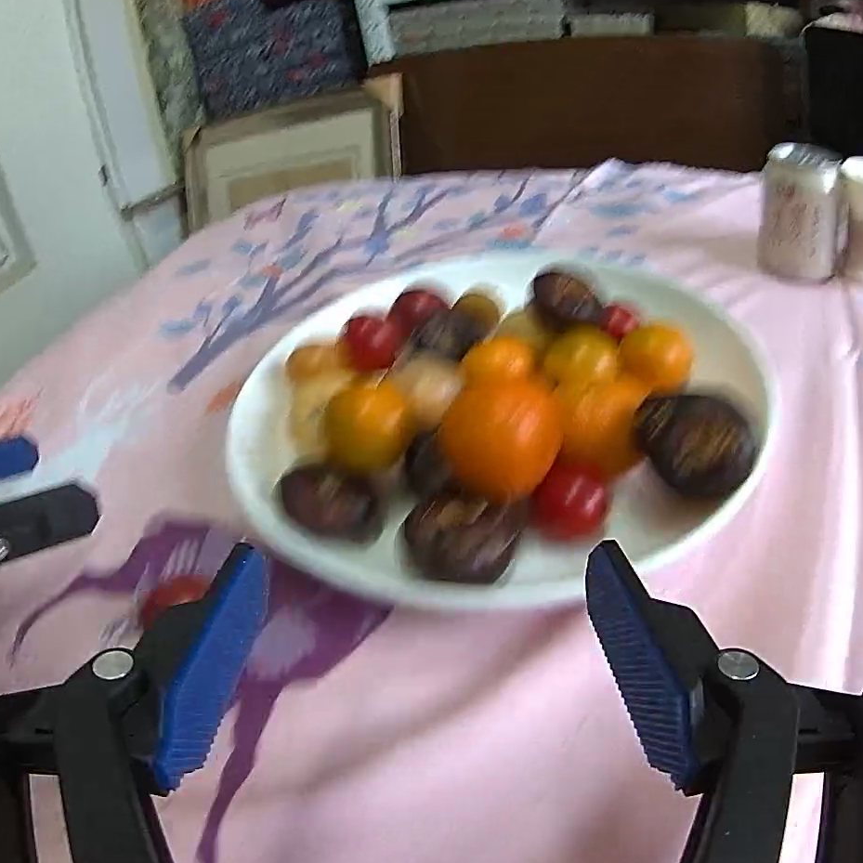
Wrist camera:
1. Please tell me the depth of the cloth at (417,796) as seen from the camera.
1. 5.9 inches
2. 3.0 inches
1
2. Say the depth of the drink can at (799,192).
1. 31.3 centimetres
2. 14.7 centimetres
1
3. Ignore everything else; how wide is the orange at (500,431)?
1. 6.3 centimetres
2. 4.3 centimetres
2
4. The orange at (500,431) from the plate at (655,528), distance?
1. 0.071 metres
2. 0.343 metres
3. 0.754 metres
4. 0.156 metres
1
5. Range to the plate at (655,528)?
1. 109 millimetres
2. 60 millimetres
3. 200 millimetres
3
